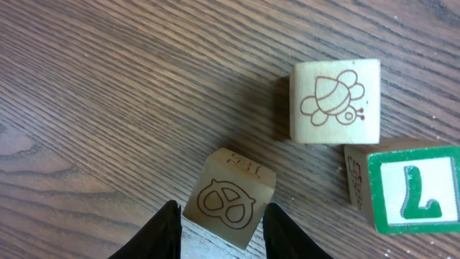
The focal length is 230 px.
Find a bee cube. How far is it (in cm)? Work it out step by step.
Location: (336, 85)
Edges: (334, 60), (334, 143)
Span in pixels = 143 - 60 = 83 px
True span ≈ 3.0 cm
Distance from the camera = focal length · true span / span in pixels = 230 · 3.0 / 83 = 8.3 cm
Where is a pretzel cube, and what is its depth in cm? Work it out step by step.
Location: (229, 198)
Edges: (196, 180), (264, 213)
Span in pixels = √((264 - 196)² + (213 - 180)²) = 76 px
True span ≈ 2.8 cm
Distance from the camera = focal length · true span / span in pixels = 230 · 2.8 / 76 = 8.5 cm
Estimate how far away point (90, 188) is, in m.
0.142
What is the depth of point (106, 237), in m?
0.142
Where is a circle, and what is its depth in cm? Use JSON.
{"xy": [349, 116], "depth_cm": 8.2}
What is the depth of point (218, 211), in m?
0.089
